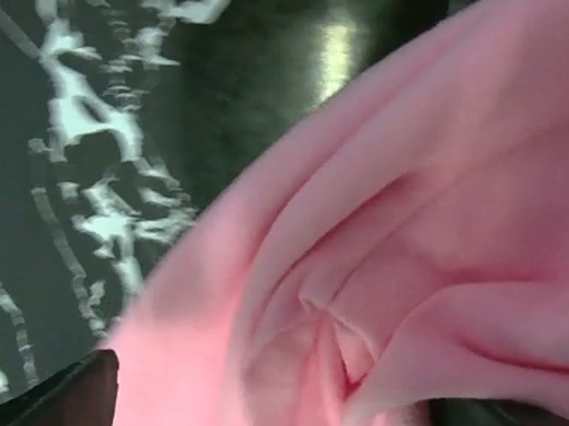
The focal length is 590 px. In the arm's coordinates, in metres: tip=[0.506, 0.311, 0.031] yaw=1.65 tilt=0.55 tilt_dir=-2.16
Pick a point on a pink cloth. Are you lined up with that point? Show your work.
Pink cloth: pixel (508, 217)
Going straight down, the gripper lands at: (263, 360)
Error right in the picture: about 0.050 m
Error up in the picture: about 0.046 m
Picture right, in the arm's axes = (cos(yaw), sin(yaw)) = (cos(1.65), sin(1.65)) = (-0.079, 0.997)
Picture up, in the arm's axes = (-sin(yaw), cos(yaw)) = (-0.997, -0.079)
Move = error right * picture right + error up * picture up = 0.050 * (-0.079, 0.997) + 0.046 * (-0.997, -0.079) = (-0.050, 0.046) m
Target = tip + move = (0.506, 0.311) + (-0.050, 0.046) = (0.456, 0.357) m
Length of the move = sqrt((-0.050)^2 + 0.046^2) = 0.068 m
Lined up (within 0.02 m)? 0.068 >= 0.02, so no
